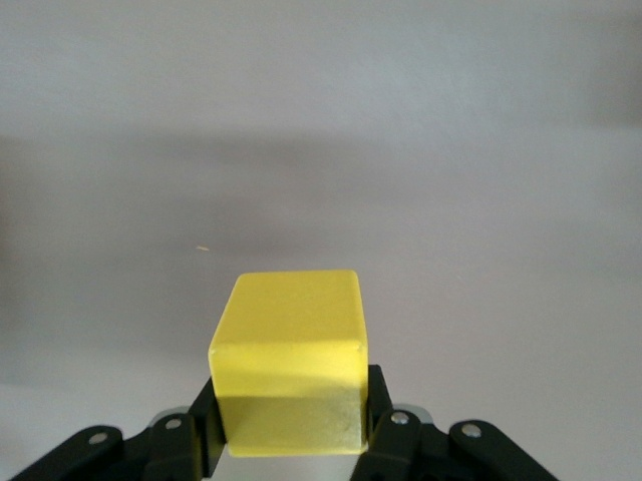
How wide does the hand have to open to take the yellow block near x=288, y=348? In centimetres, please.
Close to 4.9 centimetres.
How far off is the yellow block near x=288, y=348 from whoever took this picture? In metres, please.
It's roughly 0.116 metres from the lens.
